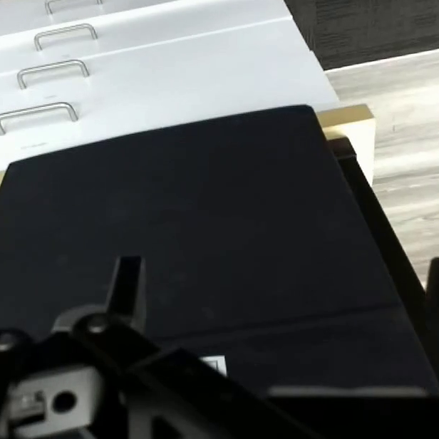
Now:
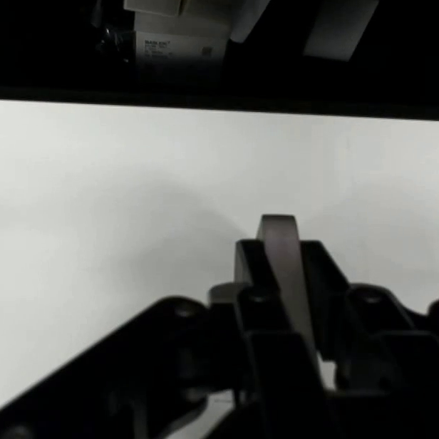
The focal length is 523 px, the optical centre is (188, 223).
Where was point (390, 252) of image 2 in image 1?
out of view
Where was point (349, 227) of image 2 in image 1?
out of view
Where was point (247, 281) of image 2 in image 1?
on the gripper
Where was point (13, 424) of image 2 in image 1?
on the gripper
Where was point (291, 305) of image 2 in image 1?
on the gripper
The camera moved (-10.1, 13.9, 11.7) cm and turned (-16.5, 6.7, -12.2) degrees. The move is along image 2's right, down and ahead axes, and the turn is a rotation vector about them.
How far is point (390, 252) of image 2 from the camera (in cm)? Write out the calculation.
Same point in image 1: out of view, so can't triangulate
Estimated depth: about 21.4 cm
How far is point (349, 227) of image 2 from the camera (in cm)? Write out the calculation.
Same point in image 1: out of view, so can't triangulate
Estimated depth: about 22.1 cm
